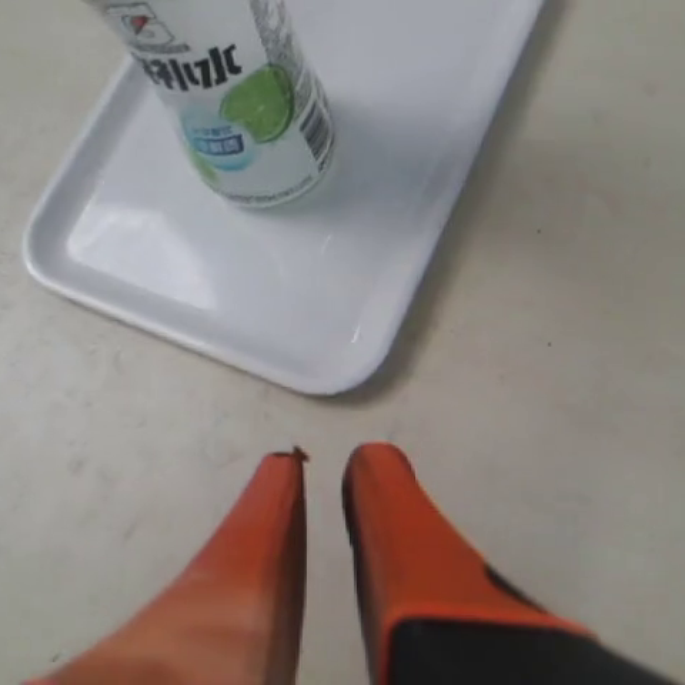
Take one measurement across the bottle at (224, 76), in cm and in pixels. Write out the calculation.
True size ≈ 5.9 cm
Endpoints: (170, 112), (292, 32)
Size in pixels = √((292 - 170)² + (112 - 32)²) = 146 px
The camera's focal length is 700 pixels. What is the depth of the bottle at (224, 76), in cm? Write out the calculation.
Depth = focal length × true size / size in pixels = 700 × 5.9 / 146 = 28.3 cm
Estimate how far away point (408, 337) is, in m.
0.323
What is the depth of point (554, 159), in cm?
34.7
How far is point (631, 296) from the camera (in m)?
0.315
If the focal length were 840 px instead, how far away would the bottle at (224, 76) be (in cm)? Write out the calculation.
Depth = focal length × true size / size in pixels = 840 × 5.9 / 146 = 33.9 cm
